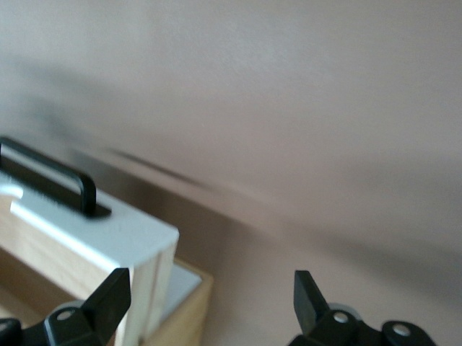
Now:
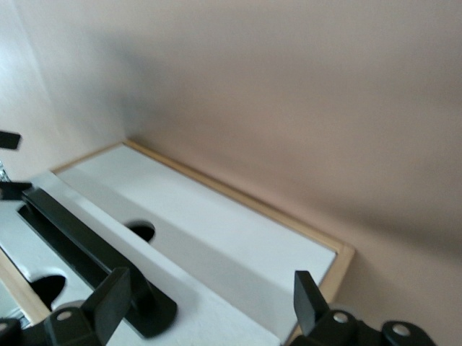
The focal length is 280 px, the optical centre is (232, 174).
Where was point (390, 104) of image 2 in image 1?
[221, 195]
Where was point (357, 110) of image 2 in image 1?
[208, 196]
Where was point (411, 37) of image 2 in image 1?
[226, 168]
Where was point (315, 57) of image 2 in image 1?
[189, 169]
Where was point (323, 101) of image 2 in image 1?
[194, 191]
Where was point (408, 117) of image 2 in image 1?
[228, 201]
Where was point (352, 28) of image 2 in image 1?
[204, 159]
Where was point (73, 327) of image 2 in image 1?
on the gripper
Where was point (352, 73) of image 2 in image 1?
[205, 179]
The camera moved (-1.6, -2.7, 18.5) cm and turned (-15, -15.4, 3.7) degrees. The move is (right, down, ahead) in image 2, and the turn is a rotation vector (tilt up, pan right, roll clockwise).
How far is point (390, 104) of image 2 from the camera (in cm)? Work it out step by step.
Same point in image 1: (221, 195)
Lens distortion: small
Without the rotation = (221, 195) rotated by (15, 15.4, -3.7) degrees = (297, 118)
Shift in x = 297 - 390 = -93 px
Pixels from centre = 297 - 232 = 65 px
Depth = (focal length · move right - pixels from centre · move ahead) / shift = (280 · (-1.6) - 65 · 18.5) / (-93) = (-448 - 1202.5) / (-93) = -1650.5 / (-93) = 17.7 cm
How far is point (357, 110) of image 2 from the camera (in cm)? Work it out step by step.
Same point in image 1: (208, 196)
Lens distortion: small
Without the rotation = (208, 196) rotated by (15, 15.4, -3.7) degrees = (284, 121)
Shift in x = 284 - 357 = -73 px
Pixels from centre = 284 - 232 = 52 px
Depth = (focal length · move right - pixels from centre · move ahead) / shift = (280 · (-1.6) - 52 · 18.5) / (-73) = (-448 - 962) / (-73) = -1410 / (-73) = 19.3 cm
